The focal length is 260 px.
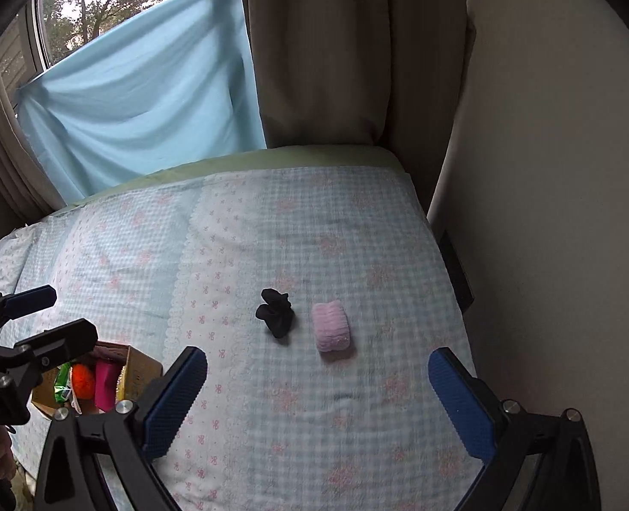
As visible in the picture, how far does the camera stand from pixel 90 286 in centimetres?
50.4

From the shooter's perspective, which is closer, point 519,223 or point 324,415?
point 324,415

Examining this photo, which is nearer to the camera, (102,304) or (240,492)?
(240,492)

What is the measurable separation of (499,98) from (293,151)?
57.8 cm

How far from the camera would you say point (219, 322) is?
0.439 m

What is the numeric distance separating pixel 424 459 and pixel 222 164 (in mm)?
854

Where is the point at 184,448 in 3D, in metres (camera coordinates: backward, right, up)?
(-0.299, -0.213, -0.307)

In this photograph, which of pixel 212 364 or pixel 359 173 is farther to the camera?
pixel 359 173

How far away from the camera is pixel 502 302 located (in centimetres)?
47.4

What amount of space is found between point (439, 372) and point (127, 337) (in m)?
0.562

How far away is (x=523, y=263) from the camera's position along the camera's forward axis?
40.4cm

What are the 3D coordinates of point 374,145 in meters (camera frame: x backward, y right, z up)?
(-0.763, 0.185, 0.348)

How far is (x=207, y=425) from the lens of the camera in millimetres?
328

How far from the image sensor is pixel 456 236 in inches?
27.28

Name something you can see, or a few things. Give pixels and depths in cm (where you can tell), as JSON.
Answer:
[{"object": "green packet", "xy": [62, 387]}, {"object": "orange ball", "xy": [82, 378]}, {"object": "pink rolled cloth", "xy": [332, 327], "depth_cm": 37.8}, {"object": "beige curtain", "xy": [336, 64], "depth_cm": 53.2}, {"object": "light blue sheet", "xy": [144, 107], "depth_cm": 74.7}, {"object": "black crumpled sock", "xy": [276, 312], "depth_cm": 40.9}]

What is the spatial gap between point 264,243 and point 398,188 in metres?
0.340

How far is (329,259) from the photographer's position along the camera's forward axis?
49.5 centimetres

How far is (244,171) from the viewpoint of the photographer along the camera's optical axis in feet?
2.234
